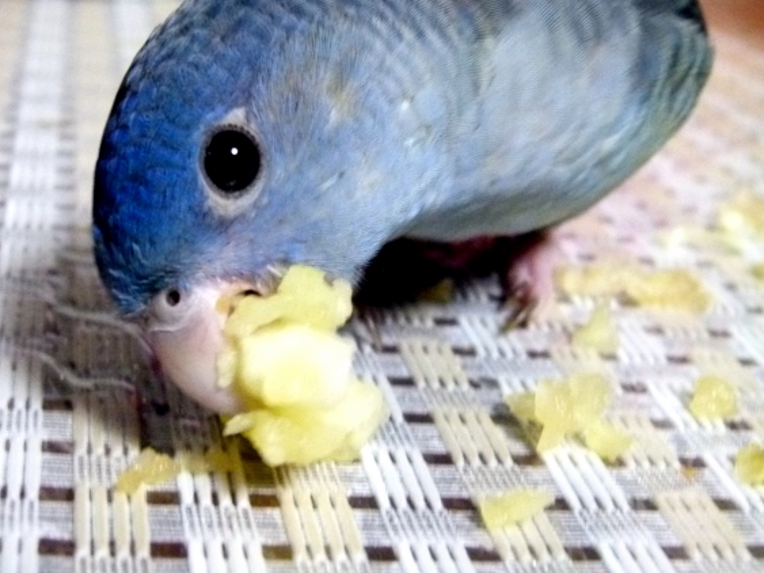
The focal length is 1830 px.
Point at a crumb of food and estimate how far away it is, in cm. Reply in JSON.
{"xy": [299, 374], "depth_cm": 16.7}
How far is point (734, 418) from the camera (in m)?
0.19
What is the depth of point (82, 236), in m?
0.22
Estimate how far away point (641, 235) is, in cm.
24.4
